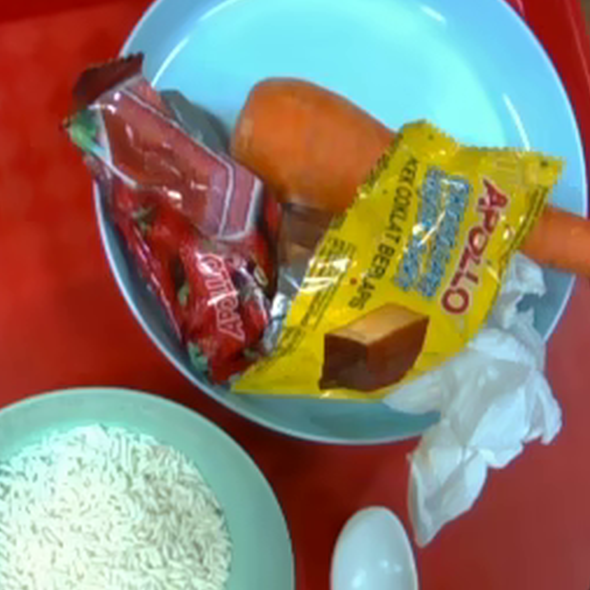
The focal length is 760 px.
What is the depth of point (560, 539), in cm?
30.4
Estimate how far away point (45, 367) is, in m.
0.266
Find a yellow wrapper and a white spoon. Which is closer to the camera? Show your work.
Yellow wrapper: pixel (411, 257), depth ≈ 20.6 cm
White spoon: pixel (374, 577), depth ≈ 27.2 cm
Compare the depths: 20.6 < 27.2
Answer: yellow wrapper
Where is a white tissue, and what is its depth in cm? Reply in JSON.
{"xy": [488, 392], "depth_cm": 23.5}
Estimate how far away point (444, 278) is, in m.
0.207
